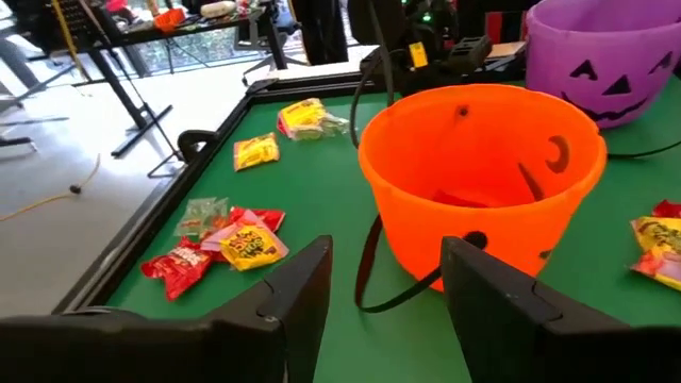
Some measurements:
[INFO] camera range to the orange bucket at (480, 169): 37.4 centimeters
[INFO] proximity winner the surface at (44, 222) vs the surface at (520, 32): the surface at (520, 32)
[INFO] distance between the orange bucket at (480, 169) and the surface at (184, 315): 35.1 centimeters
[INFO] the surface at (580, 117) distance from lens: 26.5 centimeters
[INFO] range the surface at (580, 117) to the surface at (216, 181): 46.7 centimeters
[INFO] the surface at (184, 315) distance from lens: 35.9 centimeters
